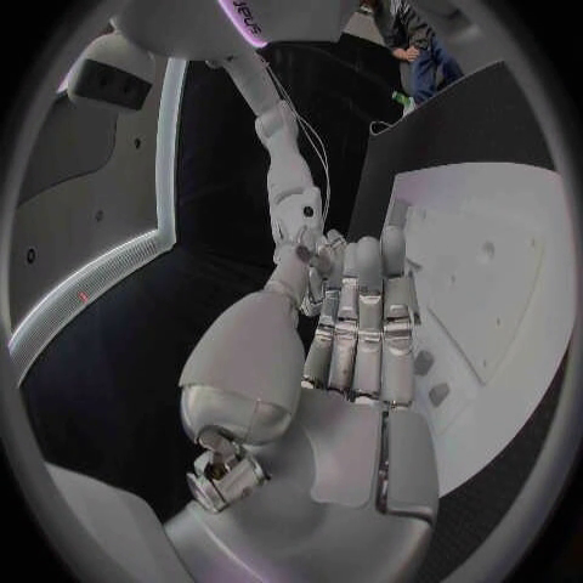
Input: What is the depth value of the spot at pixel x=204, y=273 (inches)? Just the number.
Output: 64.5
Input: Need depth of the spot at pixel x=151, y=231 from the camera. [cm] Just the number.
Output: 148.2
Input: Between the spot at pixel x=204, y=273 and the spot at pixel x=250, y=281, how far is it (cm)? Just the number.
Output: 51.6
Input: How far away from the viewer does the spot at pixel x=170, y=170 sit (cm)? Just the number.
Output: 138.3
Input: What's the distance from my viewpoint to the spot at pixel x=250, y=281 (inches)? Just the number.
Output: 66.8
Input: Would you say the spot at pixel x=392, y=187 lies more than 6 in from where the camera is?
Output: Yes.
